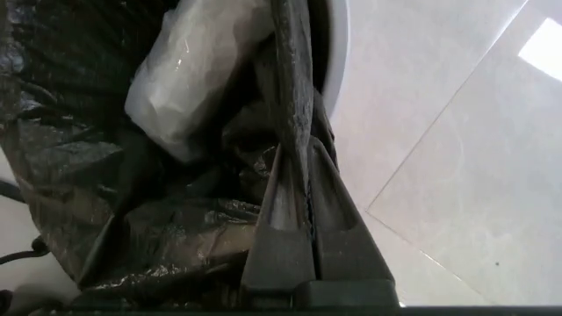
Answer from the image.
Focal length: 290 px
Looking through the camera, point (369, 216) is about 43.0cm away.
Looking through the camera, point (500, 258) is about 41.2cm away.
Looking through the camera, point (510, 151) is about 39.1cm away.
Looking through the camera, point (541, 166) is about 38.9cm away.
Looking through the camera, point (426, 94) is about 39.6cm away.
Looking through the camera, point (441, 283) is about 42.3cm away.
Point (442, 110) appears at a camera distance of 39.6cm.
